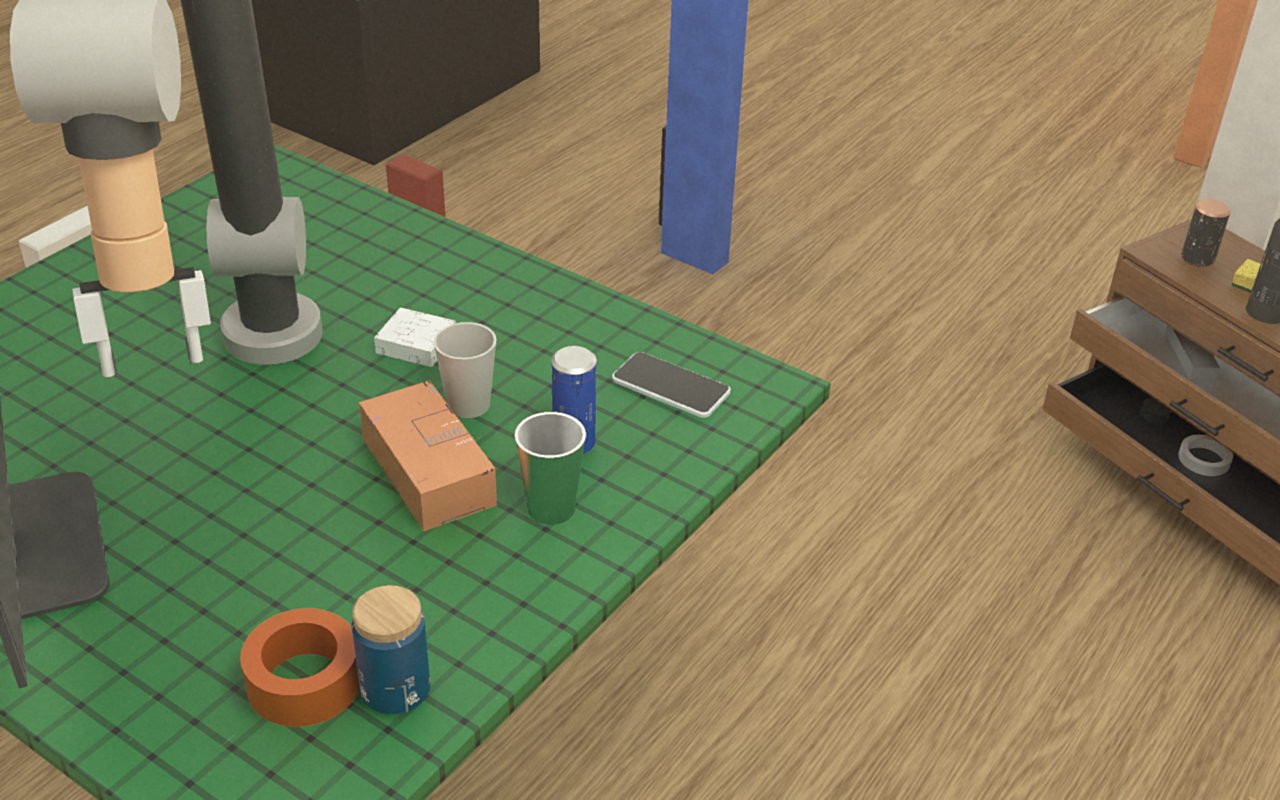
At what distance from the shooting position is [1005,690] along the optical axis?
2.67 m

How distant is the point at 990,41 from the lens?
4.79 m

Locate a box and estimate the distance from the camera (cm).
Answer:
(410, 336), 196.1 cm

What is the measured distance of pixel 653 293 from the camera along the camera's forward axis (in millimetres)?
3625

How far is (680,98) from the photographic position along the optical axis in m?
3.47

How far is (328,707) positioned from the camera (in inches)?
58.52

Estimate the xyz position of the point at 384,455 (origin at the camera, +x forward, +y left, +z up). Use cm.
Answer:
(176.7, 30.3, -6.6)

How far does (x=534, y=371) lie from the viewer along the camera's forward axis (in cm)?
195.3

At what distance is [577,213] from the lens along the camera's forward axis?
3904 millimetres

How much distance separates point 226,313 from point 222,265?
127mm

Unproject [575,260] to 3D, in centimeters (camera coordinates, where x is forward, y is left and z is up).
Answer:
(372.9, 16.1, 34.9)

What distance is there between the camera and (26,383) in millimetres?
1905

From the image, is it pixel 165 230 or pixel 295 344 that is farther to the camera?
pixel 295 344

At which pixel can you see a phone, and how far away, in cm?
(671, 384), 192.6 cm

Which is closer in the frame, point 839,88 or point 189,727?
point 189,727

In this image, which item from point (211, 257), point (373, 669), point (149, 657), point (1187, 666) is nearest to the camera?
point (373, 669)

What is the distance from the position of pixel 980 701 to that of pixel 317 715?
1506 mm

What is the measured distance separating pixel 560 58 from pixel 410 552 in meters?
3.17

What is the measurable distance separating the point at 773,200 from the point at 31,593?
2686mm
